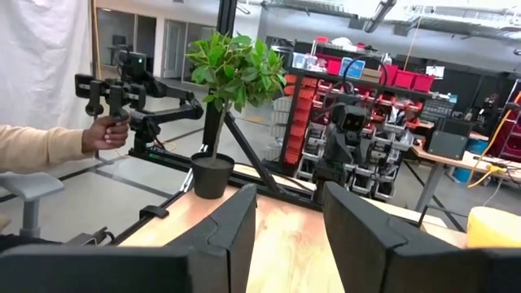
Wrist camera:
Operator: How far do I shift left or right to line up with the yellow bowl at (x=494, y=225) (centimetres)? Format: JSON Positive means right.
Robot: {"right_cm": 32.8}
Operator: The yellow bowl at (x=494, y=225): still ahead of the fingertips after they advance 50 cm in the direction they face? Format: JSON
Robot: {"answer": false}
